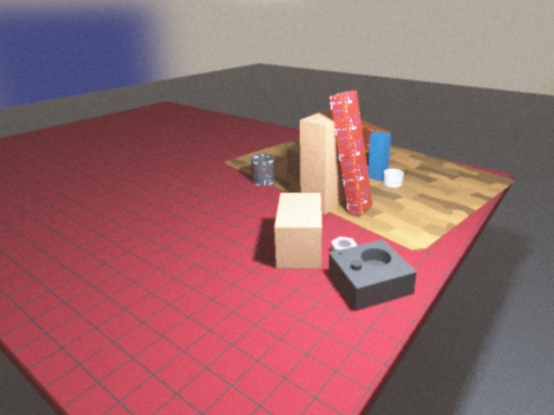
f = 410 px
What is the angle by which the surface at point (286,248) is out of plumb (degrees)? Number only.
0
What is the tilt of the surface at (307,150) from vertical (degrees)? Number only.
0
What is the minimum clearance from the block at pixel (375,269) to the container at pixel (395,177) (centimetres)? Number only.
29.5
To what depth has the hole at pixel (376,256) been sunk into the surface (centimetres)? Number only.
2.3
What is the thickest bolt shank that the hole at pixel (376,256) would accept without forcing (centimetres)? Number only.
4.7
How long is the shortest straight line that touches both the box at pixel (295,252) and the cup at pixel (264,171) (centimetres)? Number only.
20.7
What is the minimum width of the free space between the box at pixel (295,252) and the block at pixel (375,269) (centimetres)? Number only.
1.6
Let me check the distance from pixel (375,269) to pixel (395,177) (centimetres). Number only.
38.2
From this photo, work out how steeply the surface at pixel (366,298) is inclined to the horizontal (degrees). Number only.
90
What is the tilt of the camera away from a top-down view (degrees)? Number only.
62
